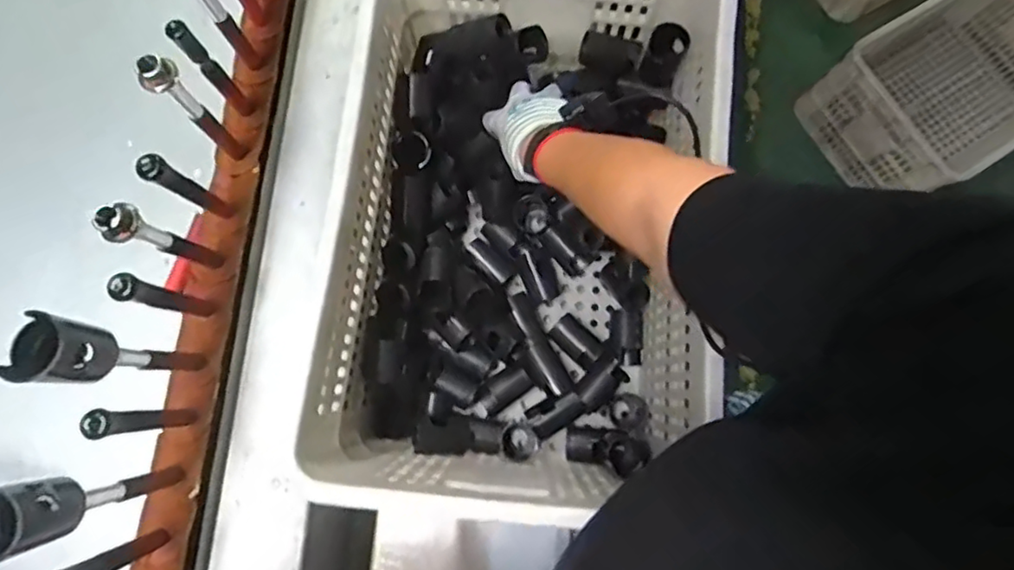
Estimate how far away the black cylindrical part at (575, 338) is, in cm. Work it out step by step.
Edges: (556, 322), (598, 361)
Actual size ≈ 7.1 cm
Size in the image = √((598 - 556)² + (361 - 322)²) = 57 px
Focal length ≈ 620 px
Depth = focal length · actual size / size in the image = 620 · 7.1 / 57 = 77.2 cm
